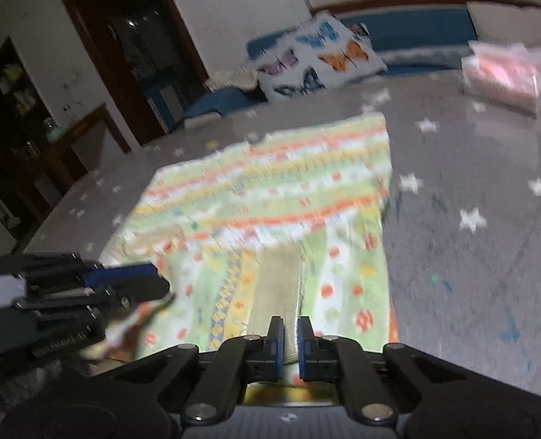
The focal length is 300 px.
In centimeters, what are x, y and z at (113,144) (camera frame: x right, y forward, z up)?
(-143.0, 243.6, 71.6)

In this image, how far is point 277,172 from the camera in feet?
1.11

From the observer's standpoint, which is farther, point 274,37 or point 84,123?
point 84,123

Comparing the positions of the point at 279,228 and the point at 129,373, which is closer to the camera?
the point at 129,373

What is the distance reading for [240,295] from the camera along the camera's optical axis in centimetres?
21.1

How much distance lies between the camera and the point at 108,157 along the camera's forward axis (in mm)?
2548

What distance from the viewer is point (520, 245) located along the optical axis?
160mm

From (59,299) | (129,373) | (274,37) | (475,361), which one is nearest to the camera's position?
(129,373)

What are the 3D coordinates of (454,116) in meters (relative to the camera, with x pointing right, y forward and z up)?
(0.229, 0.315, 0.138)

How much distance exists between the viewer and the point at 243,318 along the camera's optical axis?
0.19 meters

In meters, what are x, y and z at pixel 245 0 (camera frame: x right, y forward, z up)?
(-0.184, 1.551, 1.419)

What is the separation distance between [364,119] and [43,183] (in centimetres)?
457.8

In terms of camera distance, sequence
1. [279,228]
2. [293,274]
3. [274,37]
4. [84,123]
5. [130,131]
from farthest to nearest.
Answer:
[130,131] → [84,123] → [274,37] → [279,228] → [293,274]

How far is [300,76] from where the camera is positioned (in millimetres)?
1355

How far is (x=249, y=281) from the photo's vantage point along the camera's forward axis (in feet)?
0.71

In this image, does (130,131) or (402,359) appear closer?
(402,359)

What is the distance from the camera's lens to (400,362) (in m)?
0.07

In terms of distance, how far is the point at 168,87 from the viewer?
10.194 ft

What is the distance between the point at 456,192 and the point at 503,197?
0.143 ft

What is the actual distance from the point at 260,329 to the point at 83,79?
275.1 centimetres

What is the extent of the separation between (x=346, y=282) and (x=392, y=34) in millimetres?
1785

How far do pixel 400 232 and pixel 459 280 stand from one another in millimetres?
61

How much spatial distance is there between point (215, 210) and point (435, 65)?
1.72 m
